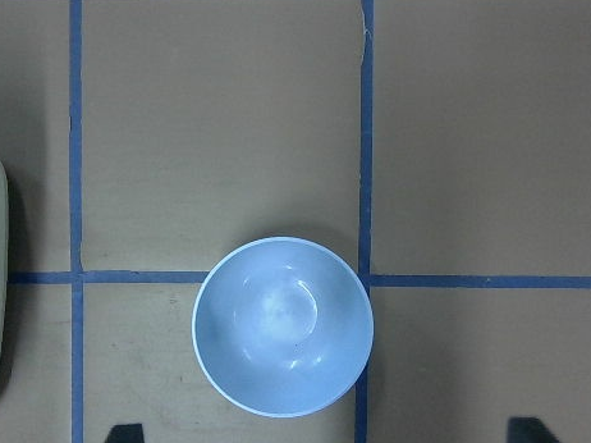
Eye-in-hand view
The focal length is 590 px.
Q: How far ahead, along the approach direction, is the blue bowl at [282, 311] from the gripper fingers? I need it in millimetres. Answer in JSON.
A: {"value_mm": 328}
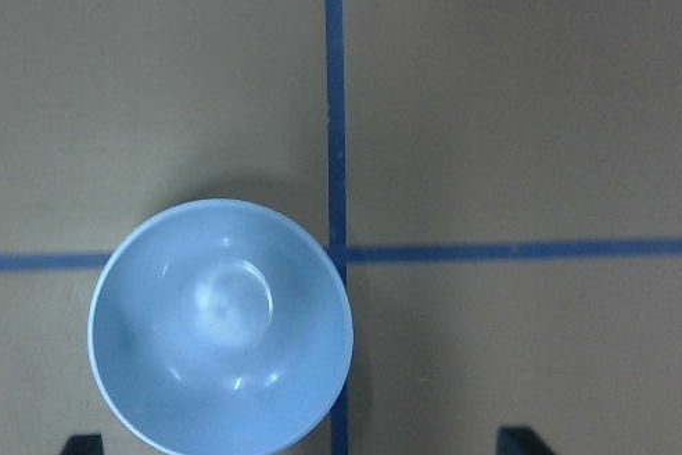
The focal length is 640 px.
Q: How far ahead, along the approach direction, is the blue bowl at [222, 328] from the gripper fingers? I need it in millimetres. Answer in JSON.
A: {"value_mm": 172}
